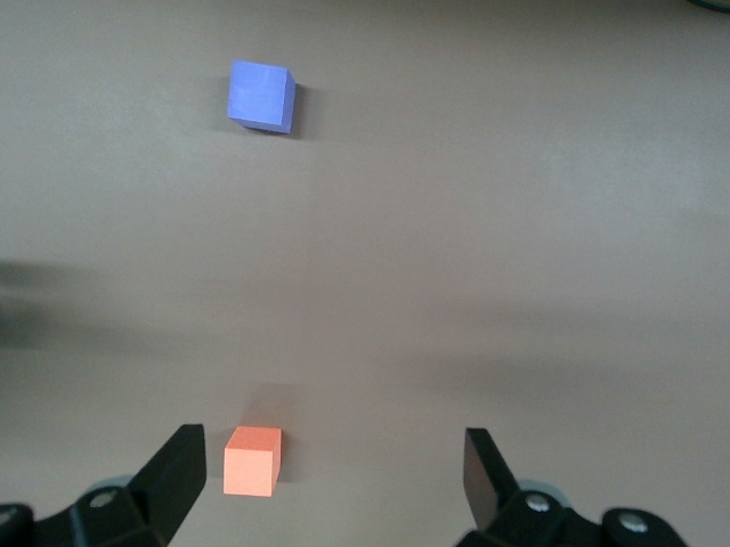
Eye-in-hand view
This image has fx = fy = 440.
Input: Planning a pinch grasp on the orange block at (x=252, y=458): how wide is it (mm)? No need to be exact. Tell me briefly.
Output: Edge to edge, the orange block at (x=252, y=458) spans 68 mm.
Input: Tell me the distance from the camera to the blue block at (x=262, y=90). I need it in mm. No need to be exact. Use a full sentence.
Output: The blue block at (x=262, y=90) is at a depth of 472 mm.
Input: I need the actual distance from the orange block at (x=252, y=458) to the blue block at (x=262, y=90), not the on-screen one. I need it in mm. No need to be exact. Use a full sentence.
Output: A string stretched from the orange block at (x=252, y=458) to the blue block at (x=262, y=90) would measure 434 mm.
